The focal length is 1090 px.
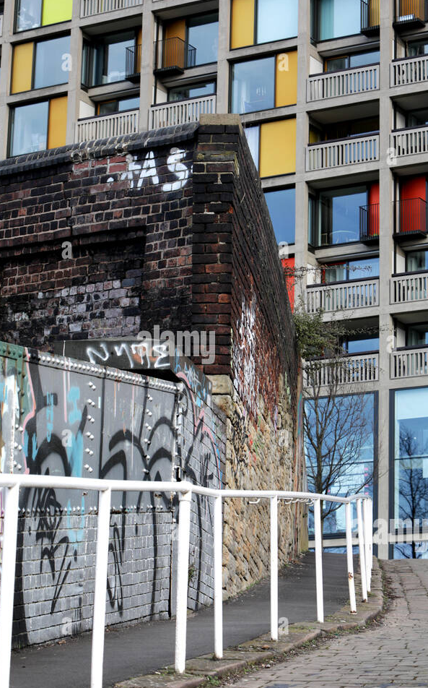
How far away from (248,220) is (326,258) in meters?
21.4

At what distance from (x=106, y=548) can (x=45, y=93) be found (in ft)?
113

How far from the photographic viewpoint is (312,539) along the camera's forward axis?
31017mm

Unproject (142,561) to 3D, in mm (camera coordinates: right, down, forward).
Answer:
(-609, 1849, 9251)

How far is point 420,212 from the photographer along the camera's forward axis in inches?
1308

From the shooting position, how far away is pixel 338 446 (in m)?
29.9

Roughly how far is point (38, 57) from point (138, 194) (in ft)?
90.8

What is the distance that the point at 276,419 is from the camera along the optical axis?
17.1 m

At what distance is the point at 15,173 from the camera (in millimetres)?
13364

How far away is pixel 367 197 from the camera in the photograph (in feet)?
112

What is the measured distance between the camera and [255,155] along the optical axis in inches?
1384

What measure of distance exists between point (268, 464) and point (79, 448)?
764cm

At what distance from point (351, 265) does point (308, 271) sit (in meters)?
2.44

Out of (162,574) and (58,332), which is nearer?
(162,574)

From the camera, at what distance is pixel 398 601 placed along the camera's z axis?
40.9ft

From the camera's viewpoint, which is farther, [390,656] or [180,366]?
[180,366]

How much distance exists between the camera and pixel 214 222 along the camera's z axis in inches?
464

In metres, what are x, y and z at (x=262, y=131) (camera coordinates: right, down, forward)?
(1.53, -6.75, 35.06)

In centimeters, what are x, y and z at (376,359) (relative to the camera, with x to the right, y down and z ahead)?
(478, 46, 3241)

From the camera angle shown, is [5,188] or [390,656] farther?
[5,188]

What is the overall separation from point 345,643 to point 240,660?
1747 mm

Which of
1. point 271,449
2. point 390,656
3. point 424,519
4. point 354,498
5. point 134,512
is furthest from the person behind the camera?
point 424,519

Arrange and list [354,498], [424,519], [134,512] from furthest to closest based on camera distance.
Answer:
1. [424,519]
2. [354,498]
3. [134,512]
